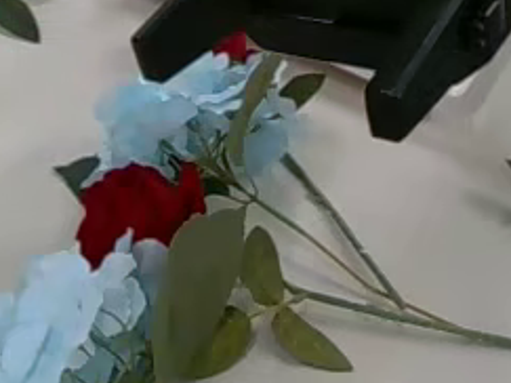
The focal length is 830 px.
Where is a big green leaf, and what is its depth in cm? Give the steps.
Position in the image: (200, 272)
Edges: (174, 378), (216, 211)
Size in the image = √((216 - 174)² + (378 - 211)²) = 172 px
Physical size ≈ 9.8 cm
Distance from the camera = focal length · physical size / size in the image = 830 · 9.8 / 172 = 47.3 cm
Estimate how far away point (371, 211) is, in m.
0.63
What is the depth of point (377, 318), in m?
0.55
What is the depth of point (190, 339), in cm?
47.0
